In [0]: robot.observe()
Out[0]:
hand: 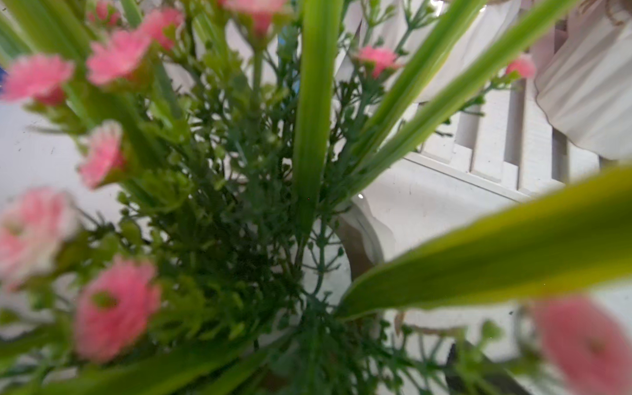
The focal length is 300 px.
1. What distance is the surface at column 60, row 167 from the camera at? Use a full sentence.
From where the picture was taken, the surface at column 60, row 167 is about 0.192 meters away.
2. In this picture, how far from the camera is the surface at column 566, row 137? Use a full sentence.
The surface at column 566, row 137 sits 0.227 meters from the camera.
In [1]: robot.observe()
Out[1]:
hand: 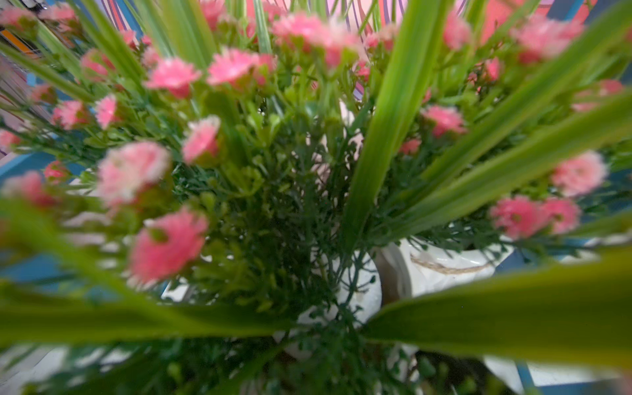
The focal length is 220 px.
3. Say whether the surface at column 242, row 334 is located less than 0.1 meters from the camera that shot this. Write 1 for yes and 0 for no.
1
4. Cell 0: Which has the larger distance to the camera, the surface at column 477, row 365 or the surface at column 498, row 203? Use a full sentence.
Between the surface at column 477, row 365 and the surface at column 498, row 203, the more distant from the lens is the surface at column 498, row 203.
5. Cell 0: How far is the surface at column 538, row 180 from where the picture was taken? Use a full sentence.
The range from the camera to the surface at column 538, row 180 is 0.203 meters.
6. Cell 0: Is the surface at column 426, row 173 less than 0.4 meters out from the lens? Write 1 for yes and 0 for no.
1
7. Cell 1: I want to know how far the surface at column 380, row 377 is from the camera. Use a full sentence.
The z-distance from the camera to the surface at column 380, row 377 is 0.072 meters.
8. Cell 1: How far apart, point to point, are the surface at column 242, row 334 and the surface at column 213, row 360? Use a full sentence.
The segment joining the surface at column 242, row 334 and the surface at column 213, row 360 has a length of 0.009 meters.
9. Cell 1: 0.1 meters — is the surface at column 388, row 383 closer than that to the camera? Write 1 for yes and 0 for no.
1
